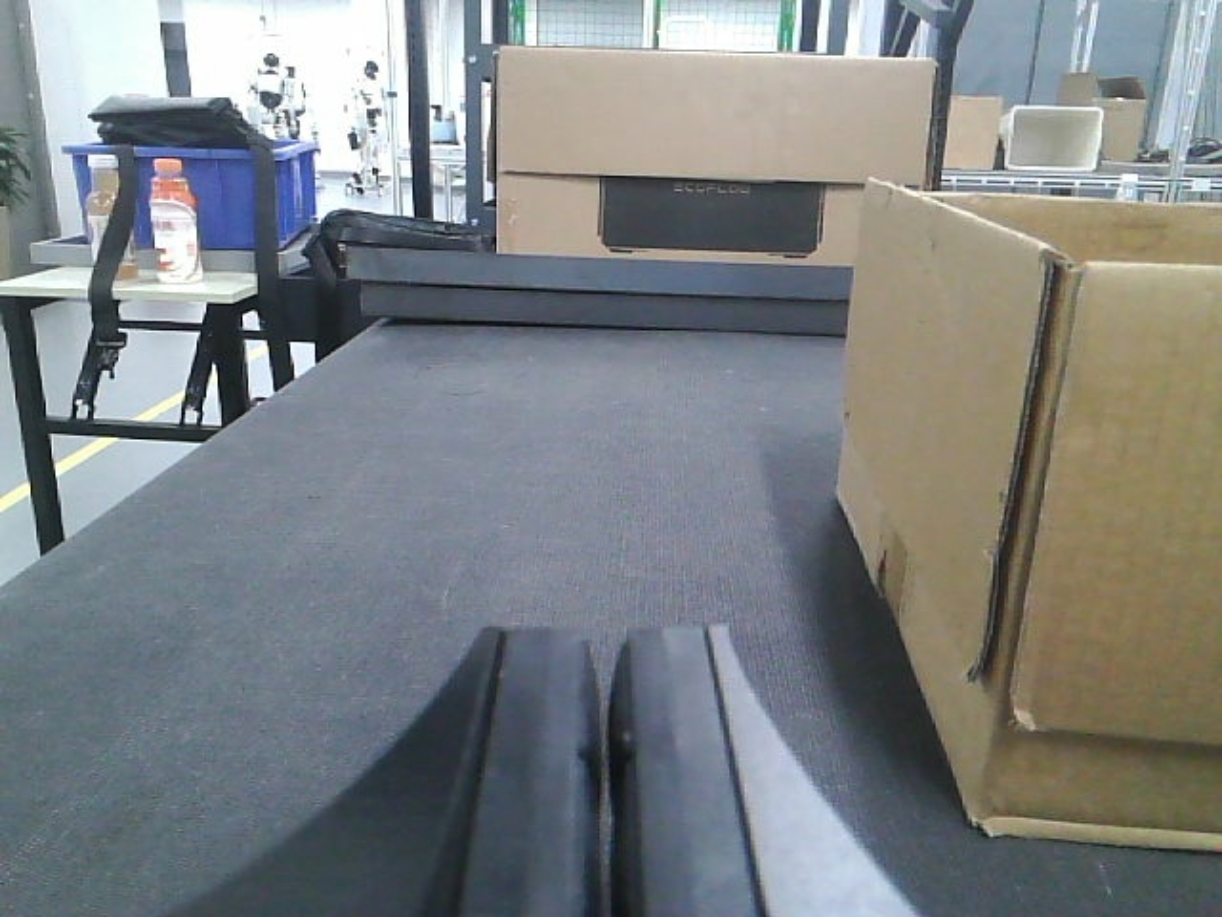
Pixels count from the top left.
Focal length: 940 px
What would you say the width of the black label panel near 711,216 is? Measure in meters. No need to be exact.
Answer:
0.07 meters
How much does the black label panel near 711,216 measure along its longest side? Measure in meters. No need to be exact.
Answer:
0.23 meters
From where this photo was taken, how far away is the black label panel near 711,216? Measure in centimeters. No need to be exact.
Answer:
100 centimeters
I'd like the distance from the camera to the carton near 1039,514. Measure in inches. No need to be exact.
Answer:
11 inches
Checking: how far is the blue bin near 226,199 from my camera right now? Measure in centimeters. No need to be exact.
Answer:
139 centimeters
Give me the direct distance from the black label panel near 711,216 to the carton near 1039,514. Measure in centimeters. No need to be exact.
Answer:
76 centimeters
